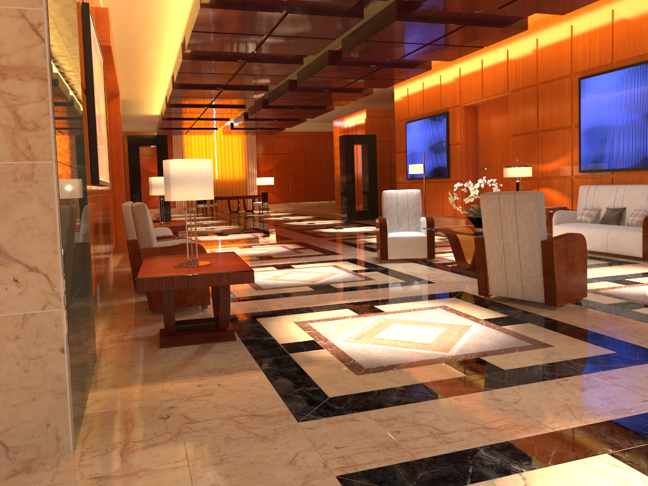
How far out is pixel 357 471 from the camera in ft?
6.83

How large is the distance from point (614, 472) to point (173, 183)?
293 centimetres

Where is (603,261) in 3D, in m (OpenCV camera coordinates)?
(3.50, 0.51, 7.02)

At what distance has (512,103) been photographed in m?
10.2

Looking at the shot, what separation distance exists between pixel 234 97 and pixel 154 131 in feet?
42.6

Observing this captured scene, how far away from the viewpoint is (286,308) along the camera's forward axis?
4.91 metres

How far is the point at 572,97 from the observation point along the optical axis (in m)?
8.84

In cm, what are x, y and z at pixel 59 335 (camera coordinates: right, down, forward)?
(-107, 47, 228)

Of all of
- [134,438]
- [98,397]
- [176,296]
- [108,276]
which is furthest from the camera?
[108,276]

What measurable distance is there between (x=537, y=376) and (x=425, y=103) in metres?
10.9

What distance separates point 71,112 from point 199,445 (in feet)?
5.78

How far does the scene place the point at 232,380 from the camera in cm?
311

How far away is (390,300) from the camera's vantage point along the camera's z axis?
5.09 metres

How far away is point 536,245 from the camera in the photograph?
450 cm

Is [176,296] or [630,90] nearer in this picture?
[176,296]

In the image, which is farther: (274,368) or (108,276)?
(108,276)

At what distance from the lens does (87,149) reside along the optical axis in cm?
437

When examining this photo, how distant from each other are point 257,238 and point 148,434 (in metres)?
9.33

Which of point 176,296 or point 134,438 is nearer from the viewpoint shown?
point 134,438

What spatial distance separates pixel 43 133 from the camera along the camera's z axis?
2.23 meters

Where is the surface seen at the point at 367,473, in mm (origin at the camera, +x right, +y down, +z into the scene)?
(160, 933, 2067)

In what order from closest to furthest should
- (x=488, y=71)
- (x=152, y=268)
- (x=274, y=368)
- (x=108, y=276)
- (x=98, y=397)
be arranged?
(x=98, y=397), (x=274, y=368), (x=152, y=268), (x=108, y=276), (x=488, y=71)

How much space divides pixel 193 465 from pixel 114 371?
139cm
